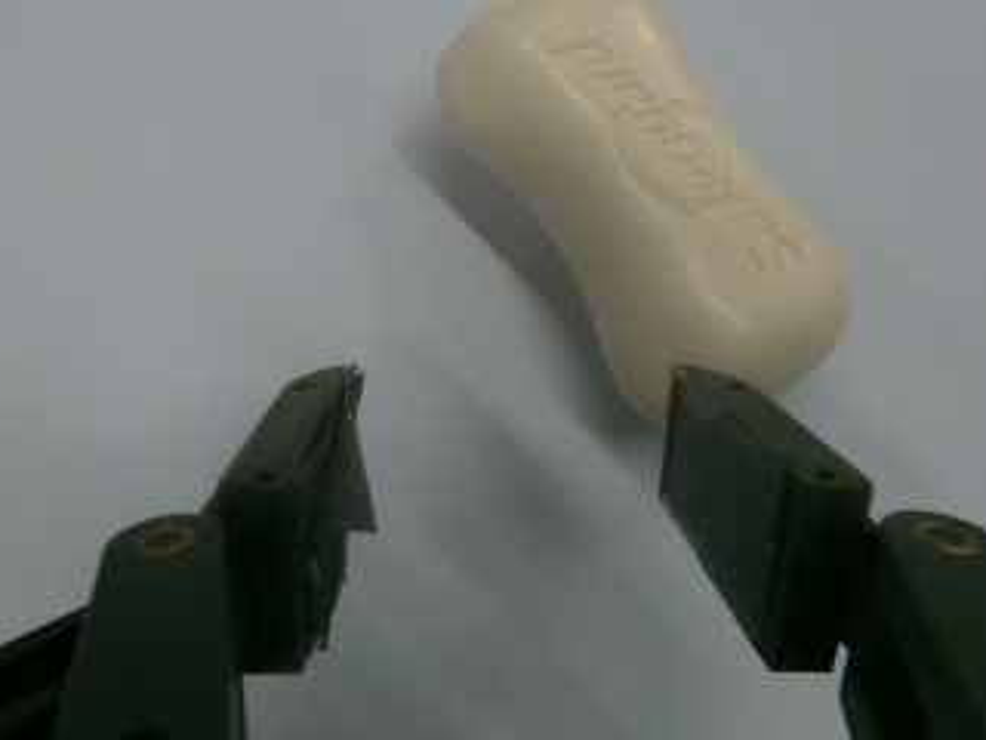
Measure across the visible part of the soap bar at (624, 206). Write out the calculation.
Actual size ≈ 3.9 cm
Edges: (561, 248), (734, 136)
Apparent size = √((734 - 561)² + (248 - 136)²) = 206 px
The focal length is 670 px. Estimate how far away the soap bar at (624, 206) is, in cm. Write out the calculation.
Distance from the camera = focal length · actual size / apparent size = 670 · 3.9 / 206 = 12.7 cm
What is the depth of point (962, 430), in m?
0.16
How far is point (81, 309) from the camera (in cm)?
13.4
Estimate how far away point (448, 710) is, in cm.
13.1
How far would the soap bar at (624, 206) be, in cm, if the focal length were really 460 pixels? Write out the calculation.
Distance from the camera = focal length · actual size / apparent size = 460 · 3.9 / 206 = 8.7 cm
